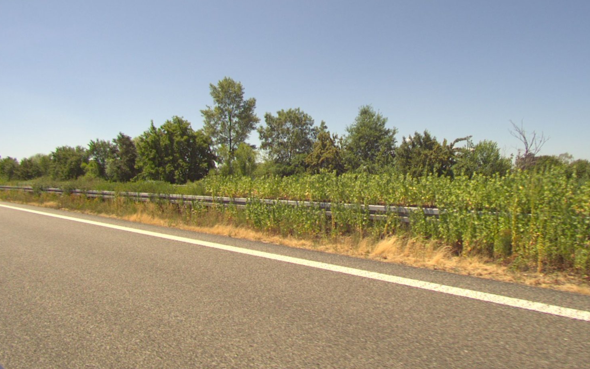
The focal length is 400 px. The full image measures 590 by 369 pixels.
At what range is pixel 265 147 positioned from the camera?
1715 inches

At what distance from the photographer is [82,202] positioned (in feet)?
63.2

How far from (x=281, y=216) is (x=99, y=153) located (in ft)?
242

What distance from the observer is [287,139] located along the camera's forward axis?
4952 centimetres

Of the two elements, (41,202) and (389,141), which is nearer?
(41,202)

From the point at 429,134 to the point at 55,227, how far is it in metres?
27.3

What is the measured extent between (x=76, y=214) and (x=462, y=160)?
1001 inches

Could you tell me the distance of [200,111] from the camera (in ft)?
186

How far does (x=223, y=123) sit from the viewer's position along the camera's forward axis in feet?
187

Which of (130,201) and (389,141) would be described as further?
(389,141)

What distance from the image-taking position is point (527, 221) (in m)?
6.32

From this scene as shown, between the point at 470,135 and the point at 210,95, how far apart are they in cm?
3779

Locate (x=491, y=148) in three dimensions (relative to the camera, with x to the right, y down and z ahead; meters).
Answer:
(14.62, -2.60, 29.08)

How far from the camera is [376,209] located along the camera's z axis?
337 inches

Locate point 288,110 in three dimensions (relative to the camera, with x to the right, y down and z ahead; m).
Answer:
(-0.76, -8.31, 46.20)

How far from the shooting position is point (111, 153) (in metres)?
70.0

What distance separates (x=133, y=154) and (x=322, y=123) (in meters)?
39.7

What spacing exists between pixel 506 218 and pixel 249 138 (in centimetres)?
5732

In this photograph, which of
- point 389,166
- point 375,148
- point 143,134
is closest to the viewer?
point 389,166

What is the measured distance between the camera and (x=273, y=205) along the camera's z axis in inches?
395

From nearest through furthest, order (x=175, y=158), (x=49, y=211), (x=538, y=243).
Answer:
(x=538, y=243) → (x=49, y=211) → (x=175, y=158)

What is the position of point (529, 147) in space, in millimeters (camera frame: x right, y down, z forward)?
(16784, -2592, 27979)

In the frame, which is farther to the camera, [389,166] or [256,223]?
[389,166]
